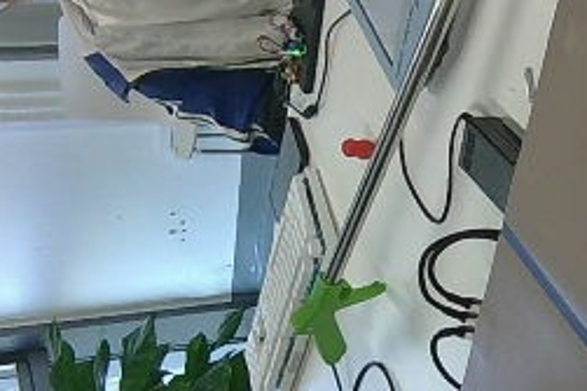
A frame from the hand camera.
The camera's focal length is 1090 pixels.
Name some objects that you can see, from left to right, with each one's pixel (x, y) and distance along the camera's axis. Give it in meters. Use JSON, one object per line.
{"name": "green plastic toy", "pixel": [316, 317], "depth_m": 1.105}
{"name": "black power adapter", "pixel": [489, 148], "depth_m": 0.867}

